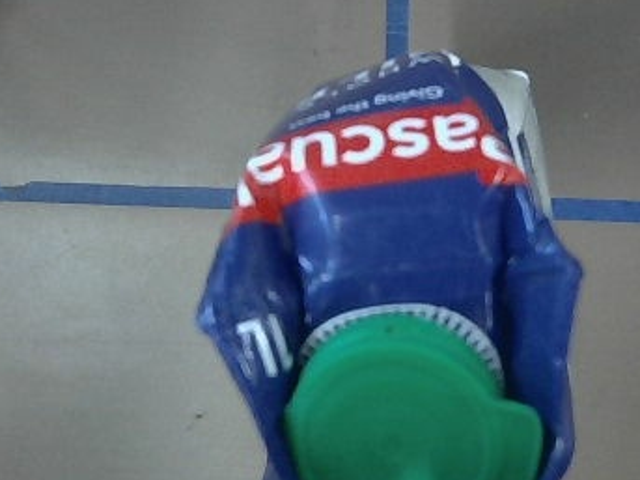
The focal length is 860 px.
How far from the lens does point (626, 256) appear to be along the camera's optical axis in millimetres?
386

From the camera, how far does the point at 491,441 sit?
4.66 inches

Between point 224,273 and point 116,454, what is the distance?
34.0 cm

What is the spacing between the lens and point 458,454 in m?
0.119

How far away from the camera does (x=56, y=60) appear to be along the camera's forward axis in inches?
15.74

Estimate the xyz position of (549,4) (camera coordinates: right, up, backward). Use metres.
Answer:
(0.099, 0.101, -0.365)

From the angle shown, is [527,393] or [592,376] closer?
[527,393]

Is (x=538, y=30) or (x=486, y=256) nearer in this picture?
(x=486, y=256)

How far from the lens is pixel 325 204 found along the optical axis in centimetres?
13.3

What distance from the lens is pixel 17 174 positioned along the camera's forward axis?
1.363 feet

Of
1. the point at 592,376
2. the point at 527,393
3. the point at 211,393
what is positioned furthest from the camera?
the point at 211,393

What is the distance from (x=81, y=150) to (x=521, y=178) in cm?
31.2

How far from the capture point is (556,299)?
0.128m

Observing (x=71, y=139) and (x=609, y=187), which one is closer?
(x=609, y=187)

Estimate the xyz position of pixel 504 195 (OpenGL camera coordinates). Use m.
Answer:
(0.028, 0.007, -0.132)

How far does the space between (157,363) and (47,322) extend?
0.191 feet

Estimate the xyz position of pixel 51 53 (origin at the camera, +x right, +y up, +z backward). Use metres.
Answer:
(-0.125, 0.087, -0.399)

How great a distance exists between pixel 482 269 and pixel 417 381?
21 millimetres

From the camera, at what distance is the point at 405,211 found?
0.429 ft

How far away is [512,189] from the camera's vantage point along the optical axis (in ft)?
0.434

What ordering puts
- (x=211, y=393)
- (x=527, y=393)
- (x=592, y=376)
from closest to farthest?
(x=527, y=393) → (x=592, y=376) → (x=211, y=393)

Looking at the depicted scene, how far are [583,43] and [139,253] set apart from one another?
226mm
